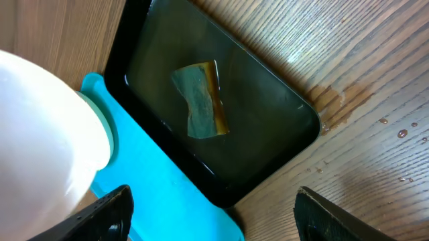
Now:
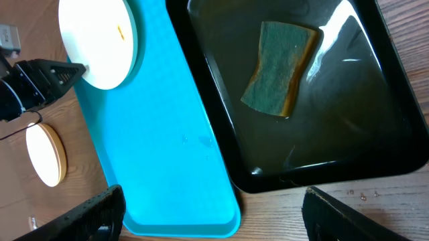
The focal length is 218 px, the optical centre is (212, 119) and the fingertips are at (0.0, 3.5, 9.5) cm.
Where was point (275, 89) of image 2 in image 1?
[204, 116]
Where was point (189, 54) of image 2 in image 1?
[139, 120]
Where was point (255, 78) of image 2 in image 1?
[189, 115]
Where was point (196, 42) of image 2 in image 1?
[143, 106]
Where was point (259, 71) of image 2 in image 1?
[189, 108]
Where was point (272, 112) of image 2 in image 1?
[210, 134]
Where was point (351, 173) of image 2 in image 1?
[290, 154]
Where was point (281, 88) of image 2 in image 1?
[208, 113]
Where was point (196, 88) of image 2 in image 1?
[153, 143]
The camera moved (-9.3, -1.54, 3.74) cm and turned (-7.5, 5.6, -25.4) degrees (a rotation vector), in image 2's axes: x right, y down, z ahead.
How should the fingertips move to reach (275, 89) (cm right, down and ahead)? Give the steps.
Match in image 1: (204, 116)
Lens distortion: small
Without the rotation = (204, 116) rotated by (7.5, -5.6, 25.4) degrees = (191, 80)
Parallax in x = 191 - 275 = -84 px
Pixels from centre = 191 - 212 = -21 px
Depth = (focal length * move right - pixels from centre * move ahead) / parallax = (218 * (-9.3) - (-21) * 3.74) / (-84) = (-2027.4 - (-78.54)) / (-84) = -1948.86 / (-84) = 23.2 cm
Right of the camera = (x - centre x) * depth / focal length = (275 - 212) * 23.2 / 218 = 6.7 cm
Down from the camera = (y - centre y) * depth / focal length = (89 - 119) * 23.2 / 218 = -3.2 cm
From the fingertips = (right, down, depth) - fingertips = (6.7, -3.2, 23.2) - (0.0, 3.5, 9.5) = (6.7, -6.7, 13.7) cm
Would the fingertips close on that exact spot? no
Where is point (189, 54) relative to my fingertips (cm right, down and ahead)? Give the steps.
Match in image 1: (139, 120)
Lens distortion: small
Without the rotation = (139, 120) rotated by (7.5, -5.6, 25.4) degrees = (127, 54)
Parallax in x = 127 - 189 = -62 px
Pixels from centre = 127 - 212 = -85 px
Depth = (focal length * move right - pixels from centre * move ahead) / parallax = (218 * (-9.3) - (-85) * 3.74) / (-62) = (-2027.4 - (-317.9)) / (-62) = -1709.5 / (-62) = 27.6 cm
Right of the camera = (x - centre x) * depth / focal length = (189 - 212) * 27.6 / 218 = -2.9 cm
Down from the camera = (y - centre y) * depth / focal length = (54 - 119) * 27.6 / 218 = -8.2 cm
From the fingertips = (right, down, depth) - fingertips = (-2.9, -8.2, 27.6) - (0.0, 3.5, 9.5) = (-2.9, -11.7, 18.1) cm
Would the fingertips close on that exact spot? no
